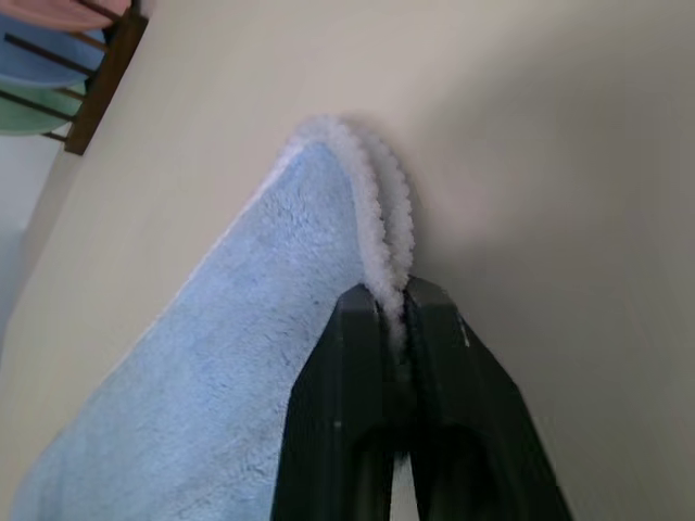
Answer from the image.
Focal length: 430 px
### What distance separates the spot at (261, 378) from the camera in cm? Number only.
12.1

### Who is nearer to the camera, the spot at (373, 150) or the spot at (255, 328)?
spot at (373, 150)

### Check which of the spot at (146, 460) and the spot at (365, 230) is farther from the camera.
spot at (146, 460)

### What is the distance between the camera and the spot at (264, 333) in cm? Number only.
12.3

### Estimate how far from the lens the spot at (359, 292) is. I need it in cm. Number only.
8.4

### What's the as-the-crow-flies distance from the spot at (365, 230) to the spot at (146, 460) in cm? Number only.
13.9

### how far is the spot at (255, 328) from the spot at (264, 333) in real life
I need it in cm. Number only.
0.4

